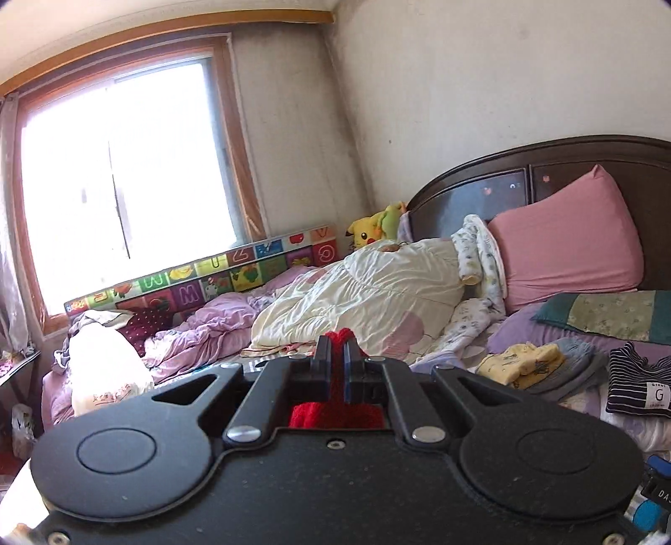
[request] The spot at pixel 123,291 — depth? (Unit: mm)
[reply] Depth: 1411 millimetres.
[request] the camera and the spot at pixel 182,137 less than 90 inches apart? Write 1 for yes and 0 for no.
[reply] 1
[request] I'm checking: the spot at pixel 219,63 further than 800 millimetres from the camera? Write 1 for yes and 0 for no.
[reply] 1
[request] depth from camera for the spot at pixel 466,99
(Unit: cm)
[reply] Approximately 112.5 centimetres.
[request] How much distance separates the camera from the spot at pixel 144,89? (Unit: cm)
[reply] Estimated at 145.0 centimetres.
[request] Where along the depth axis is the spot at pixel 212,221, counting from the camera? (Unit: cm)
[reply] It's about 174.7 centimetres away.
